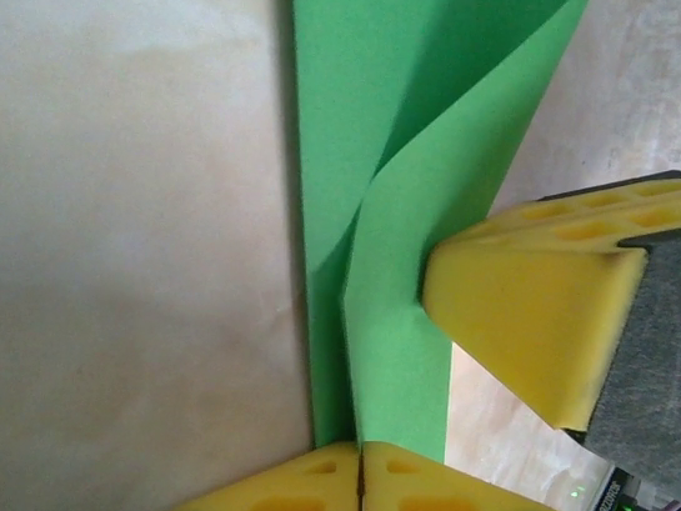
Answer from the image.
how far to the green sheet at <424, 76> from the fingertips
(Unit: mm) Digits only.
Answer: 72
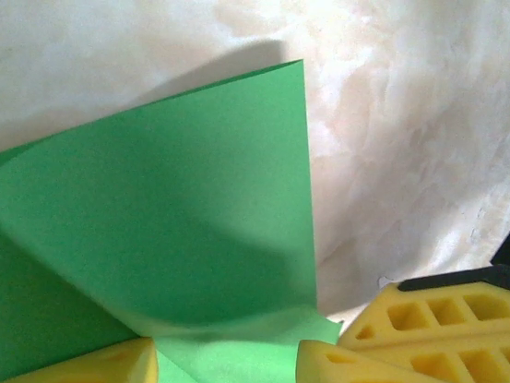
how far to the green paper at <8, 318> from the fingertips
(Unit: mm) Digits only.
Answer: 51
